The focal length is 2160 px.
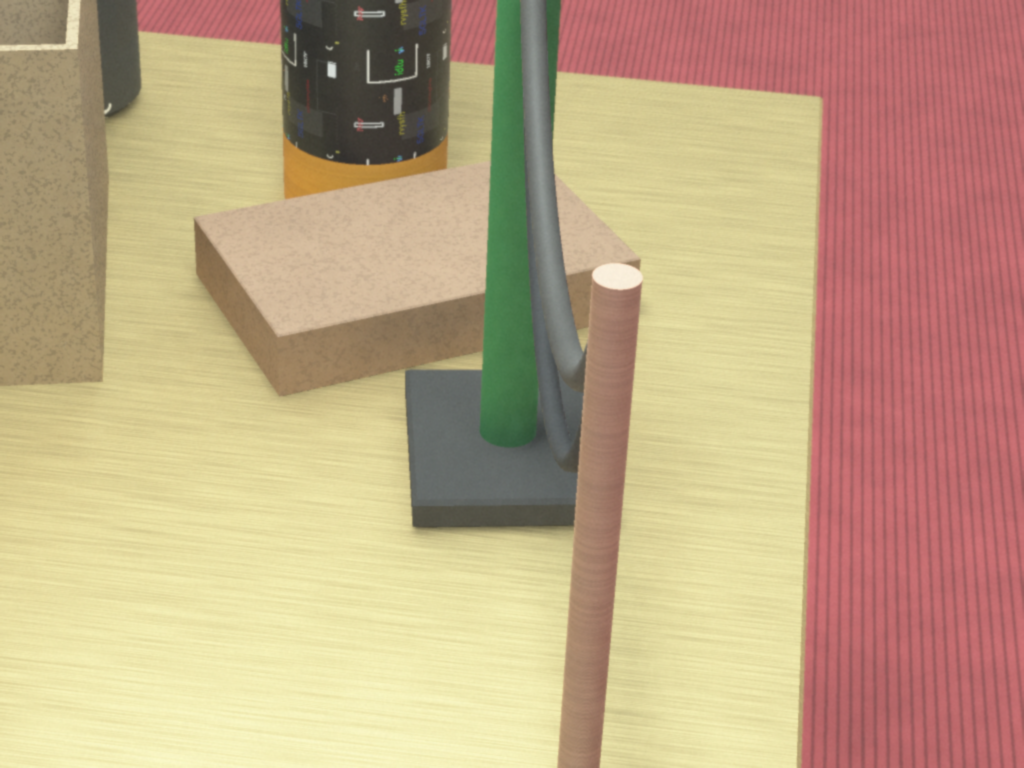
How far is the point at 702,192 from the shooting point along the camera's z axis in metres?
1.19

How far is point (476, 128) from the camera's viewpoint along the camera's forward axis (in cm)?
124.3

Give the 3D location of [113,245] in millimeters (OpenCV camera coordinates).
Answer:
(-206, -71, 1117)

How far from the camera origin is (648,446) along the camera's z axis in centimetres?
98.8

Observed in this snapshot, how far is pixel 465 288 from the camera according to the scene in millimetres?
1030

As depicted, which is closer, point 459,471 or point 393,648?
point 393,648

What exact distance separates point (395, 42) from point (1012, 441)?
1.43 meters

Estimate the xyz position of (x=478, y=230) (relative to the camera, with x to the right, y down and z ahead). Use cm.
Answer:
(-1.7, -7.6, 107.6)

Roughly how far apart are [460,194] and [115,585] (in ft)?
1.02

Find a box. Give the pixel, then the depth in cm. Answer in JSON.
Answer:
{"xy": [375, 274], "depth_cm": 103.7}

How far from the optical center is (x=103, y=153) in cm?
112.3

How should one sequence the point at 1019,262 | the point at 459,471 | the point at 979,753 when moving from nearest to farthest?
the point at 459,471 < the point at 979,753 < the point at 1019,262

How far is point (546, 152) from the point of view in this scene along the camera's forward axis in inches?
31.76

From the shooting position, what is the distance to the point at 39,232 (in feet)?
3.16

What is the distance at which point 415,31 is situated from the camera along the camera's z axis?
1084 millimetres

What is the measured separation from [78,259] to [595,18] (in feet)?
7.65

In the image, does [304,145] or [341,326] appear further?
[304,145]

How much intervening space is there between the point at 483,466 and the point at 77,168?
0.22 meters
